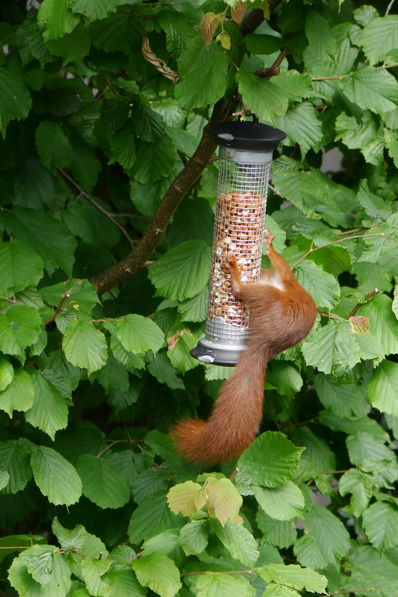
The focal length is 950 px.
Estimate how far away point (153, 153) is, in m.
1.327
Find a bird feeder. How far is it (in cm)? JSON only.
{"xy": [237, 232], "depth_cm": 121.7}
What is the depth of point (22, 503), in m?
1.466
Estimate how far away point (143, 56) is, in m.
1.213
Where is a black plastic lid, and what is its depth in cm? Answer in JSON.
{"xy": [247, 135], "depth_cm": 108.9}
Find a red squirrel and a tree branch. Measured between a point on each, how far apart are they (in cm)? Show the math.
Red squirrel: pixel (248, 375), depth ≈ 111.6 cm
Tree branch: pixel (173, 188), depth ≈ 123.6 cm
Gap in the image plane ≈ 25.1 cm
Depth gap = 123.6 - 111.6 = 12.0 cm
Total distance = √(gap in the image plane² + depth gap²) = √(25.1² + 12.0²) = 27.8 cm
